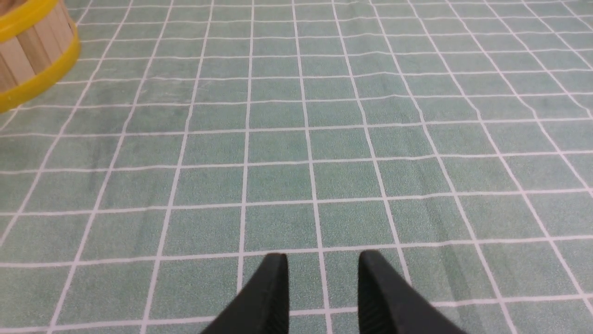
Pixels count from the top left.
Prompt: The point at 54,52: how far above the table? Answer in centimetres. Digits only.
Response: 2.3

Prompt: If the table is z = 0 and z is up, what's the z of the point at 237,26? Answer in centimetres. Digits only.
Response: 0.0

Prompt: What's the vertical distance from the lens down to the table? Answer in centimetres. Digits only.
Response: 21.1

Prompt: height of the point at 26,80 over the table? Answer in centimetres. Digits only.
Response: 1.7

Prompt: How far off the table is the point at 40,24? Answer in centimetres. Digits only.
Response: 5.1

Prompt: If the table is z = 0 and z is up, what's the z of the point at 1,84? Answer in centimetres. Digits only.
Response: 2.2

